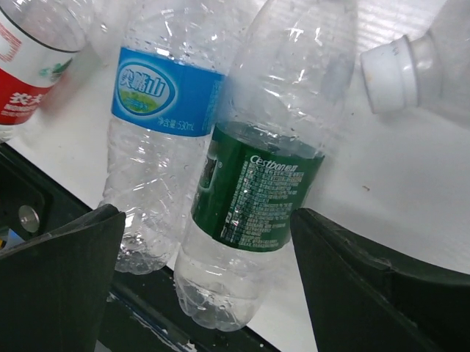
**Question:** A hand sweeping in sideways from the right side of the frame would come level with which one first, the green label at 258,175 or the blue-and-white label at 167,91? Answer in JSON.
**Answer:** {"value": "the green label"}

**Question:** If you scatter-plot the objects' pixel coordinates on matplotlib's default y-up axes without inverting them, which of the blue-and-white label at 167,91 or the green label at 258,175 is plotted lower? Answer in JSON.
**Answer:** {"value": "the blue-and-white label"}

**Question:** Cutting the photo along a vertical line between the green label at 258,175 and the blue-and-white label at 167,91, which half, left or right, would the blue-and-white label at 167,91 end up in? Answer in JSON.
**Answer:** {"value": "left"}

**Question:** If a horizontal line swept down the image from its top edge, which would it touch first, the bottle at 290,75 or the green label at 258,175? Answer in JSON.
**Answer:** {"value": "the bottle"}

